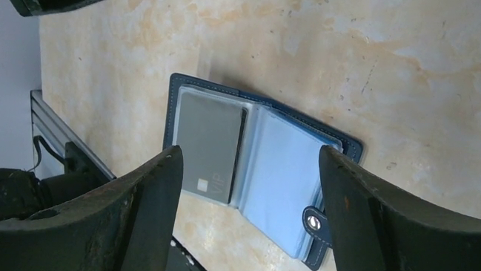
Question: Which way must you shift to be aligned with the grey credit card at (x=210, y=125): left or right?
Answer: left

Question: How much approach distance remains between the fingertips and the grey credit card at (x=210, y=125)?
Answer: 70 millimetres

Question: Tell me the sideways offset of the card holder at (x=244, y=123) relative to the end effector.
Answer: 7 millimetres left

